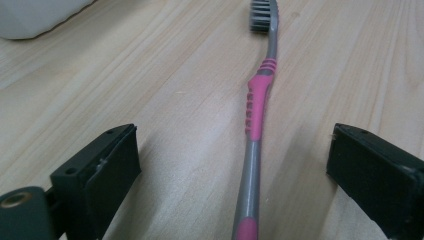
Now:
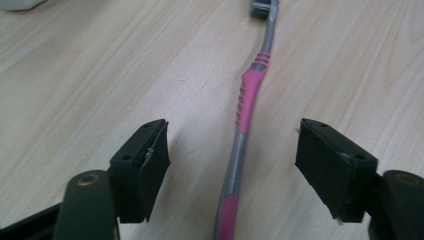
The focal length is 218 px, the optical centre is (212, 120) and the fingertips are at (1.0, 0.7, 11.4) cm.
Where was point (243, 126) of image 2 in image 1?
[255, 133]
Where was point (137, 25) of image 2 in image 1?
[137, 46]
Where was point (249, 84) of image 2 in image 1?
[257, 89]
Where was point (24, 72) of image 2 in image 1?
[15, 94]
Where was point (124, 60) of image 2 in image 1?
[121, 77]
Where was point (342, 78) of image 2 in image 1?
[359, 82]
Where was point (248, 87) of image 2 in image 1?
[256, 91]
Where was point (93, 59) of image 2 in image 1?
[89, 78]
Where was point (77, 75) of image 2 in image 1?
[70, 94]
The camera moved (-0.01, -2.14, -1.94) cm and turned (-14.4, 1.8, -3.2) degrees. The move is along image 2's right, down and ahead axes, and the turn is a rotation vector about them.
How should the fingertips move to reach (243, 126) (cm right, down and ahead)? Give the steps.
In image 1: (255, 133)
Lens distortion: small
Without the rotation = (255, 133) rotated by (14.4, -1.8, 3.2) degrees = (249, 80)
Parallax in y = 80 - 126 = -46 px
Pixels from centre = 80 - 120 = -40 px
Depth = (focal length · move down - pixels from centre · move ahead) / parallax = (218 · (-2.14) - (-40) · (-1.94)) / (-46) = (-466.52 - 77.6) / (-46) = -544.12 / (-46) = 11.8 cm
Right of the camera = (x - centre x) · depth / focal length = (243 - 212) · 11.8 / 218 = 1.7 cm
Down from the camera = (y - centre y) · depth / focal length = (126 - 120) · 11.8 / 218 = 0.3 cm
Offset = (right, down, depth) - fingertips = (1.7, 0.3, 11.8) - (1.0, 0.7, 11.4) = (0.7, -0.4, 0.4) cm
Between the fingers? maybe
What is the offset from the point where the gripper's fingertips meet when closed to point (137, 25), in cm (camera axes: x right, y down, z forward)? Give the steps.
In image 1: (137, 46)
Lens distortion: small
Without the rotation = (137, 46) rotated by (14.4, -1.8, 3.2) degrees = (125, -29)
Parallax in y = -29 - 25 = -54 px
Pixels from centre = -29 - 120 = -149 px
Depth = (focal length · move down - pixels from centre · move ahead) / parallax = (218 · (-2.14) - (-149) · (-1.94)) / (-54) = (-466.52 - 289.06) / (-54) = -755.58 / (-54) = 14.0 cm
Right of the camera = (x - centre x) · depth / focal length = (137 - 212) · 14.0 / 218 = -4.8 cm
Down from the camera = (y - centre y) · depth / focal length = (25 - 120) · 14.0 / 218 = -6.1 cm
Offset = (right, down, depth) - fingertips = (-4.8, -6.1, 14.0) - (1.0, 0.7, 11.4) = (-5.8, -6.8, 2.6) cm
Between the fingers? no
